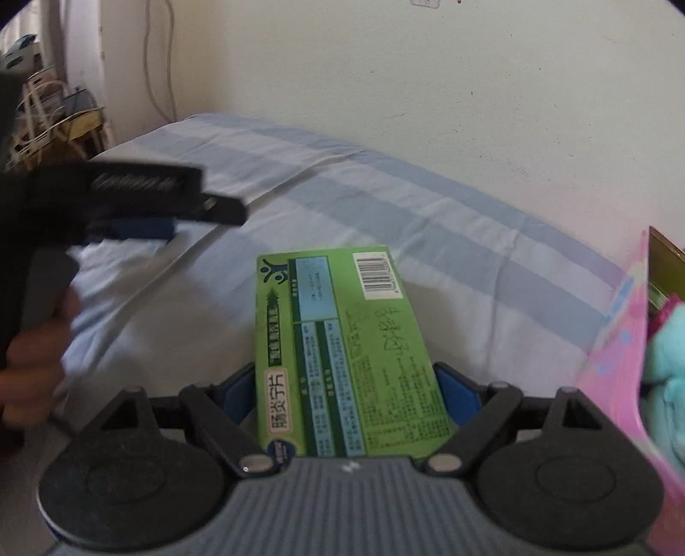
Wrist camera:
Give the pixel coordinates of a striped bedsheet.
Answer:
(385, 205)
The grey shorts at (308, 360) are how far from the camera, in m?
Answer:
No grey shorts in view
